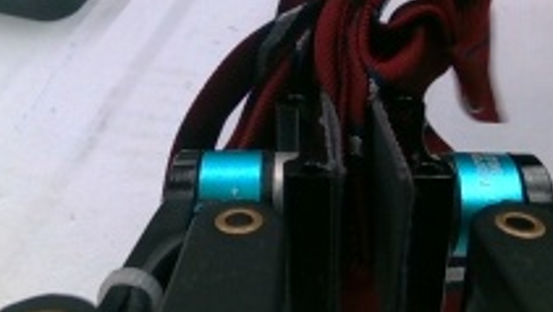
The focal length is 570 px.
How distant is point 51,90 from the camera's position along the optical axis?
0.950 feet

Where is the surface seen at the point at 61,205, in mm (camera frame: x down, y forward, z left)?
(21, 247, 91)

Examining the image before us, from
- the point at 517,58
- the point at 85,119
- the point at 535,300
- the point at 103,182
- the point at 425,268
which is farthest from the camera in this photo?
the point at 517,58

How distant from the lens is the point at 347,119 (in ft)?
0.293

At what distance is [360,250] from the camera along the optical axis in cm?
8.9

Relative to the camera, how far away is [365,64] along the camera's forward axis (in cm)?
8.7

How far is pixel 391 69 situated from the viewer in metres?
0.091

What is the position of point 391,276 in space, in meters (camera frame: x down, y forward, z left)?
(0.017, 0.081, -0.016)

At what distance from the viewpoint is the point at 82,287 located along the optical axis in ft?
0.735

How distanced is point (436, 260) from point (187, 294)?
0.114 ft

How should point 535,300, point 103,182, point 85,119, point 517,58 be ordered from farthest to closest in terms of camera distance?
point 517,58 > point 85,119 > point 103,182 > point 535,300

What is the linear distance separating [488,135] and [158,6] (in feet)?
0.653

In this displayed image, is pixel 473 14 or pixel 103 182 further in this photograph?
pixel 103 182

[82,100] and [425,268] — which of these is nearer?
[425,268]

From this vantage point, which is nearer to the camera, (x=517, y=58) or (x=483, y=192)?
(x=483, y=192)

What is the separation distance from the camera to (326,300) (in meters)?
0.084

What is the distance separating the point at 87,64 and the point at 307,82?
0.781 ft

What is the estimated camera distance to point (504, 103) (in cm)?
28.7

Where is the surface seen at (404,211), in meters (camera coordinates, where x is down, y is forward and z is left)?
(0.007, 0.074, -0.017)

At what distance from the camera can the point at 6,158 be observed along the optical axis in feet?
0.859

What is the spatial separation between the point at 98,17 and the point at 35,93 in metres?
0.065
